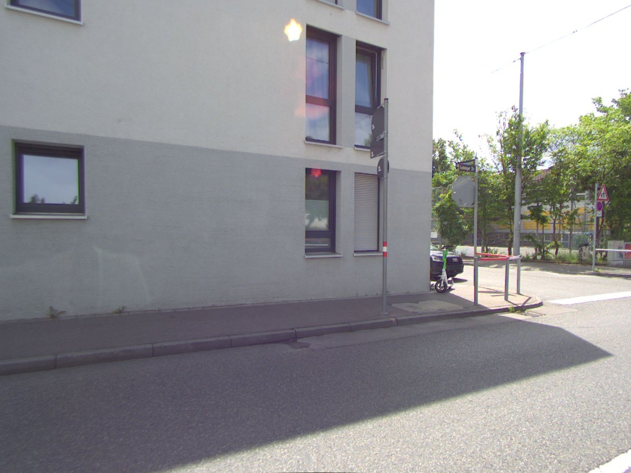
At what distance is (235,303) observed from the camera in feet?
24.3

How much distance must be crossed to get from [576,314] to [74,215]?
9.46 metres

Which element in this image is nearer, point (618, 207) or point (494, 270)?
point (494, 270)

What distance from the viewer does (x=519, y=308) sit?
27.7 ft

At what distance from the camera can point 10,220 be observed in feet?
18.7

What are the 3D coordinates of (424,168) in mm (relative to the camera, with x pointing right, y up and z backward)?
(2744, 1639, -9763)

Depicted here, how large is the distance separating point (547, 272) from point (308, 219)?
1252cm

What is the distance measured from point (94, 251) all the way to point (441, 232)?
2289 cm

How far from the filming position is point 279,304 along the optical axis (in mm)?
7387

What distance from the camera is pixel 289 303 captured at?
7.49 meters

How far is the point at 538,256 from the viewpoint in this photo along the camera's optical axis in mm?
21193

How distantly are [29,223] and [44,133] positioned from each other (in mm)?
1318

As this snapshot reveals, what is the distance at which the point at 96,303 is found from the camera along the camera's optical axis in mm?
6243

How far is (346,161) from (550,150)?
54.8 feet

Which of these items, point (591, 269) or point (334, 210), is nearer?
point (334, 210)

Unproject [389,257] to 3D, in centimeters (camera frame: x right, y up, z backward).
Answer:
(178, -48, -929)

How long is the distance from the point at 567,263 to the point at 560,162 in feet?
17.1

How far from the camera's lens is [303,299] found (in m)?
7.86

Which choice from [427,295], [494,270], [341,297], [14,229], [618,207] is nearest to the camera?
[14,229]

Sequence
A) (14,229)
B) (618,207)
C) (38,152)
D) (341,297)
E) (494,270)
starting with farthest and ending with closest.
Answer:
(618,207) > (494,270) > (341,297) > (38,152) > (14,229)

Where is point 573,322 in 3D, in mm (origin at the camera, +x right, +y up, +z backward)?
(4795, -1534, -7116)

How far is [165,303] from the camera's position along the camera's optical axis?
6794 millimetres

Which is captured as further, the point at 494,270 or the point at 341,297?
the point at 494,270
